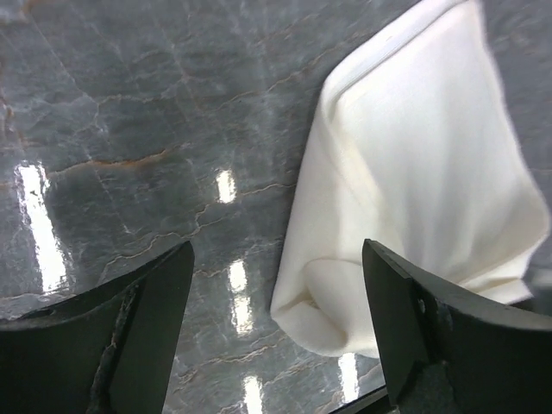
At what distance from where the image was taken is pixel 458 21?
241 millimetres

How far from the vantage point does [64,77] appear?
140 millimetres

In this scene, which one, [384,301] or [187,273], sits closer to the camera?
[384,301]

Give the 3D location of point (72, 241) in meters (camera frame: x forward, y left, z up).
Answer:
(0.149, 0.093, -0.015)

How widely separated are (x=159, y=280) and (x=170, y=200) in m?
0.07

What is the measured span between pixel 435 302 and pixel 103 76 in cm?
15.5

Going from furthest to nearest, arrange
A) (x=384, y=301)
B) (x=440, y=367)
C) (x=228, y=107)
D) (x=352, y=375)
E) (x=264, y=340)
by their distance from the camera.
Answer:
(x=352, y=375), (x=264, y=340), (x=228, y=107), (x=384, y=301), (x=440, y=367)

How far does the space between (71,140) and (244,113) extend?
81mm

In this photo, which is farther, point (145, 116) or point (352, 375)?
point (352, 375)

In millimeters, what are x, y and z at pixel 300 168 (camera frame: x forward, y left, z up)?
(197, -11, 23)

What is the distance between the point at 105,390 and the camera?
0.08 metres

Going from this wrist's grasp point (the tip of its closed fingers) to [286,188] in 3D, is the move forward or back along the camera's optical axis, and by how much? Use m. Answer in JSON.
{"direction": "forward", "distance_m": 0.045}

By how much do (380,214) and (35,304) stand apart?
0.20m

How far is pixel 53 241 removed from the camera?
0.15m

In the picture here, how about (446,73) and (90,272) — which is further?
(446,73)

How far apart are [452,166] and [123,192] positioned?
0.746 ft

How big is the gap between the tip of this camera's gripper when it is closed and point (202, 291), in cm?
5.6

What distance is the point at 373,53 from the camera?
0.688 feet

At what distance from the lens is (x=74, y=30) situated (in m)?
0.14

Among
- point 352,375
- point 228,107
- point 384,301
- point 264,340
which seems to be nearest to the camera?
point 384,301

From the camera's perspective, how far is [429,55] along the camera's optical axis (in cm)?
23.2

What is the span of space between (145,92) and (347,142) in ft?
0.39

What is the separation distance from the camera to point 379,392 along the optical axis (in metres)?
0.25

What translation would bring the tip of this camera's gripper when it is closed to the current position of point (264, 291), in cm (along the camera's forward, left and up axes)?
(4.6, 0.8, -3.0)

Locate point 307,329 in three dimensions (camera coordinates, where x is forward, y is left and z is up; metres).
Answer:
(0.198, -0.016, -0.071)

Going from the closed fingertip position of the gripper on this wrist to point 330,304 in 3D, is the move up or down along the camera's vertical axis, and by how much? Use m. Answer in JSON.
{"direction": "down", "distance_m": 0.036}

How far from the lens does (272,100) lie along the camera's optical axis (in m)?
0.18
